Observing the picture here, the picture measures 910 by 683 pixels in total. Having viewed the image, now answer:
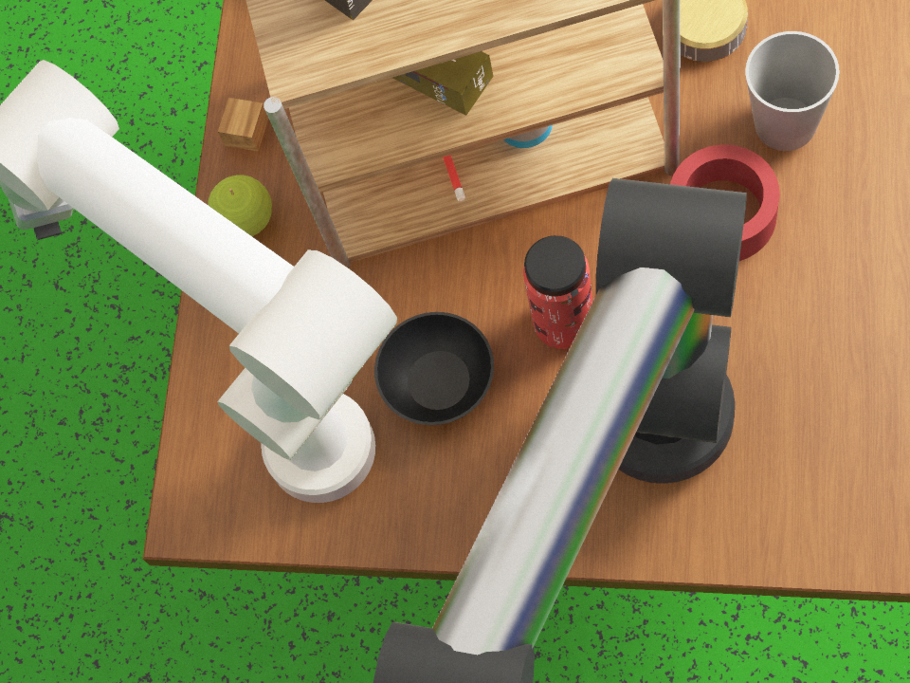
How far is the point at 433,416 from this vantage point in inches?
65.49

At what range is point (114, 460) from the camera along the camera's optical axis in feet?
7.794

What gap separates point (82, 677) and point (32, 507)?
0.824 feet

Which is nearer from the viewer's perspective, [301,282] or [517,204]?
[301,282]

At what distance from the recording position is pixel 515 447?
165.7 cm

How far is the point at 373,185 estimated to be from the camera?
1765 millimetres

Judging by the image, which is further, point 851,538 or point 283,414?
point 851,538

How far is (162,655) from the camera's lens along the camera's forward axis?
7.440 feet

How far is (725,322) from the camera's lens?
1.678 m

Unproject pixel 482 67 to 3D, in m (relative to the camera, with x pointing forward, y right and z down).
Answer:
(1.573, 0.025, -0.250)

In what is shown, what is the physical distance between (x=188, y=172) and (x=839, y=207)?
1.132 m

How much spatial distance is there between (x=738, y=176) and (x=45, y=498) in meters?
1.133

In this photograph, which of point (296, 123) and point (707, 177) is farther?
point (707, 177)

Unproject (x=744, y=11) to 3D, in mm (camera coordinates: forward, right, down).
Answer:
(1761, 296, -337)

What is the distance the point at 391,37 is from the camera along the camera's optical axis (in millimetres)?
1452

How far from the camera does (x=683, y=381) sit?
149.7 cm

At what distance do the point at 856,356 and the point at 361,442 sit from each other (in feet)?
1.578
